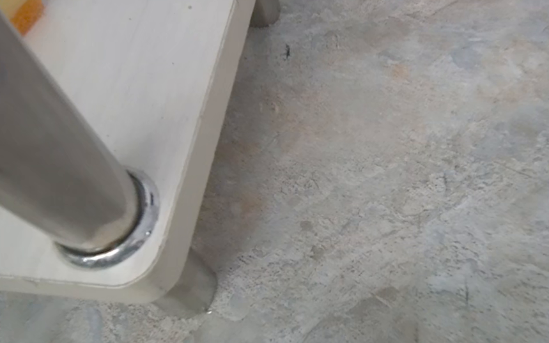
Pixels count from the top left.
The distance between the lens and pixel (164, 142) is 14.3 centimetres.
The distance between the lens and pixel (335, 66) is 23.7 centimetres.
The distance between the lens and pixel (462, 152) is 19.3 centimetres.
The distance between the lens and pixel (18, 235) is 13.6 centimetres.
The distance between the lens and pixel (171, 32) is 16.9 centimetres.
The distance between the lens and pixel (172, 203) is 13.1 centimetres.
